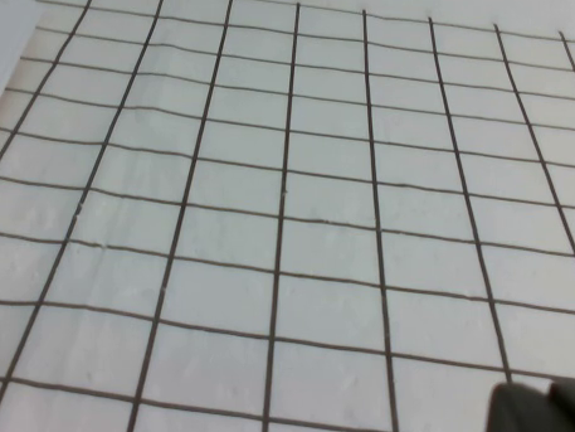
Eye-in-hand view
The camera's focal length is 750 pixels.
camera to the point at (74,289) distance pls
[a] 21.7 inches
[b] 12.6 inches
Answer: [b] 12.6 inches
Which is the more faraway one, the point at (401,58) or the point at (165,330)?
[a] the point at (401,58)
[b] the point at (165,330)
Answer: [a] the point at (401,58)
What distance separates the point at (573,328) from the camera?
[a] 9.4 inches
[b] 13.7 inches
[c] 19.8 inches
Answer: [b] 13.7 inches
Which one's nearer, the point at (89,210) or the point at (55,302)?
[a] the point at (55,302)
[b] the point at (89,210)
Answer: [a] the point at (55,302)
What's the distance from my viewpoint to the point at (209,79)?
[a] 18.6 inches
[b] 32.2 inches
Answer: [a] 18.6 inches
